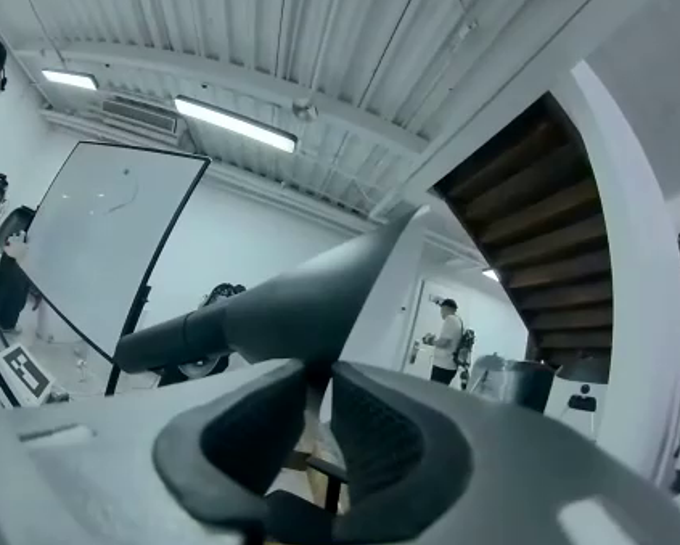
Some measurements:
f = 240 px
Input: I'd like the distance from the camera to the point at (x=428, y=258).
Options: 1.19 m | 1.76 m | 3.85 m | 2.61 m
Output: 3.85 m
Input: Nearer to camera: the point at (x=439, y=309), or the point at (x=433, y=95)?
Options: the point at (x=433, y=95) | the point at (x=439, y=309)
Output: the point at (x=433, y=95)
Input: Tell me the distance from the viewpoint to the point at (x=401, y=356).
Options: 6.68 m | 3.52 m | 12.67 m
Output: 3.52 m
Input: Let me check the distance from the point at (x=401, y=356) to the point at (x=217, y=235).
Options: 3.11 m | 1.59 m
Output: 3.11 m
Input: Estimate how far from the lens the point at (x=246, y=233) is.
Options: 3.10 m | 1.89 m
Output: 3.10 m
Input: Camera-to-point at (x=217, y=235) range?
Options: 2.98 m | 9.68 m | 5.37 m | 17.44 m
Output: 2.98 m
